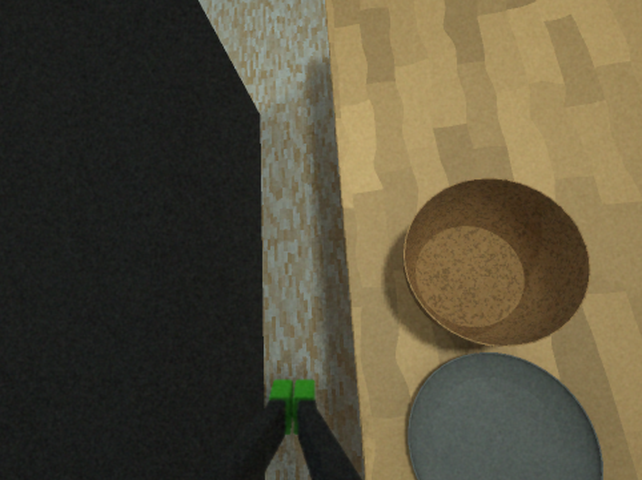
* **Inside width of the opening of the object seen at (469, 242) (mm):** 170 mm
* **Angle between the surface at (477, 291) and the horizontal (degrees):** 0°
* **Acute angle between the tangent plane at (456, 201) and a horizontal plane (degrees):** 81°
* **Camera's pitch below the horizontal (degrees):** 72°
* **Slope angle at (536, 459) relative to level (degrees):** 0°
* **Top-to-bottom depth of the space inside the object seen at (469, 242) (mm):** 104 mm
